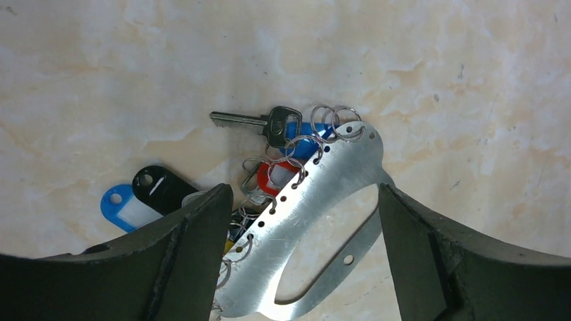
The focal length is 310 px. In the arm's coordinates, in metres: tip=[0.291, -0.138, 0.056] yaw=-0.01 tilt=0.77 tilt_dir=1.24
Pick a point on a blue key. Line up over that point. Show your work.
Blue key: pixel (307, 147)
Spot straight below the gripper: (285, 173)
Error right in the picture ≈ 0.013 m
Error up in the picture ≈ 0.016 m
Picture right, in the arm's axes = (cos(yaw), sin(yaw)) = (cos(-0.01), sin(-0.01)) = (1.000, -0.010)
Picture up, in the arm's axes = (-sin(yaw), cos(yaw)) = (0.010, 1.000)
Move = error right × picture right + error up × picture up = 0.013 × (1.000, -0.010) + 0.016 × (0.010, 1.000) = (0.013, 0.016) m
Target = tip + move = (0.291, -0.138) + (0.013, 0.016) = (0.304, -0.122) m
Distance to move = √(0.013² + 0.016²) = 0.021 m
Already lined up (within 0.02 m)? 0.021 ≥ 0.02, so no
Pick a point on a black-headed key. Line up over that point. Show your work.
Black-headed key: pixel (269, 124)
Spot straight below the gripper: (285, 173)
Error right in the picture ≈ -0.010 m
Error up in the picture ≈ 0.030 m
Picture right, in the arm's axes = (cos(yaw), sin(yaw)) = (cos(-0.01), sin(-0.01)) = (1.000, -0.010)
Picture up, in the arm's axes = (-sin(yaw), cos(yaw)) = (0.010, 1.000)
Move = error right × picture right + error up × picture up = -0.010 × (1.000, -0.010) + 0.030 × (0.010, 1.000) = (-0.010, 0.030) m
Target = tip + move = (0.291, -0.138) + (-0.010, 0.030) = (0.281, -0.108) m
Distance to move = √((-0.010)² + 0.030²) = 0.032 m
Already lined up (within 0.02 m)? 0.032 ≥ 0.02, so no
